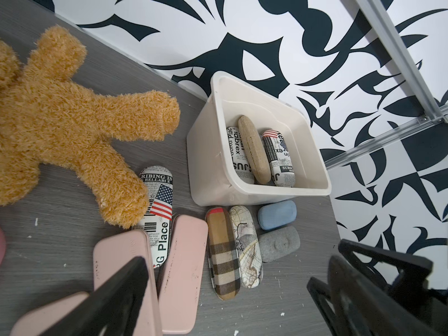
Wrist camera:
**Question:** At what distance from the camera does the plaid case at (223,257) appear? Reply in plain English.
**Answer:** Close to 14.1 inches.

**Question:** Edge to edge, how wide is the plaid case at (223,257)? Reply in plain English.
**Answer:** My estimate is 2.3 inches.

